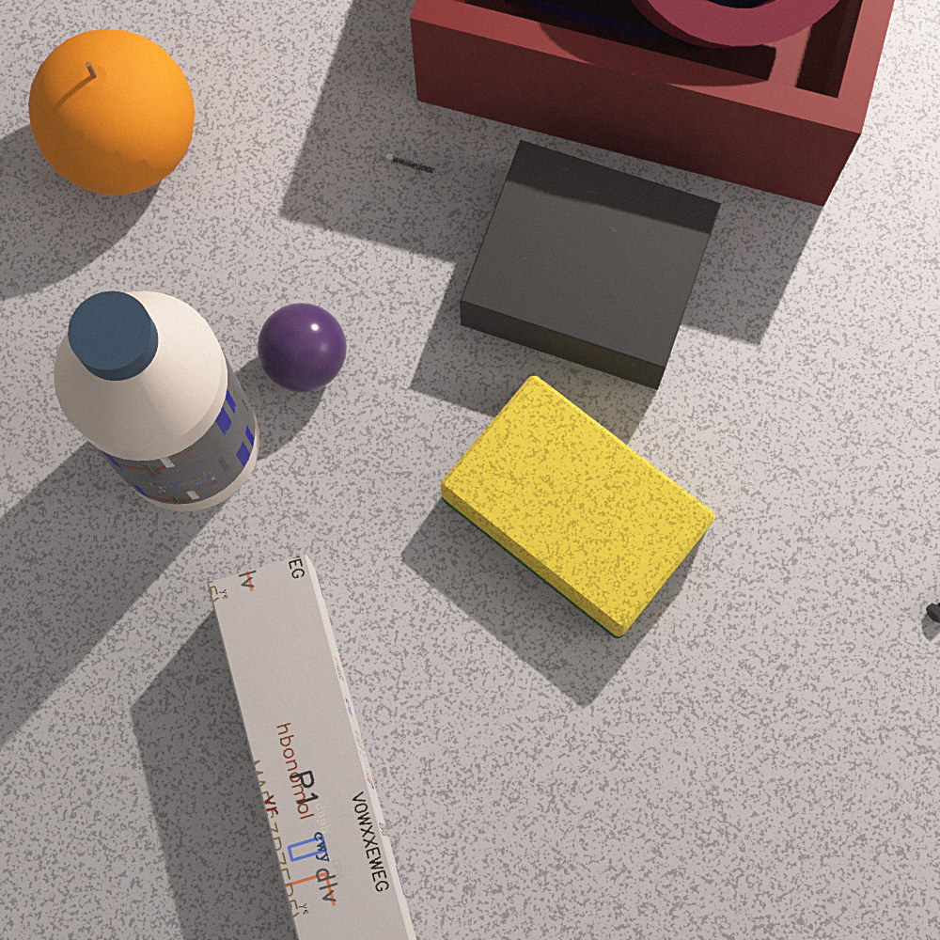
Tell me the distance between the camera and the ball near [302, 347]. Answer in meters.
=> 0.671
Looking at this photo, is the bottle near [157, 399] or the box near [587, 264] farther from where the picture was taken?
=> box
Could you estimate how far the spot at pixel [646, 529] is from the camera? Answer in meters.
=> 0.662
Distance of the sponge near [575, 506] from the lens? Answer in meters.
=> 0.665
What's the z-distance of the spot at pixel [879, 45] from the camera? Answer in meters.
=> 0.664
If I'm looking through this camera, how far away is the spot at pixel [681, 74]? Answer in meters.
=> 0.661
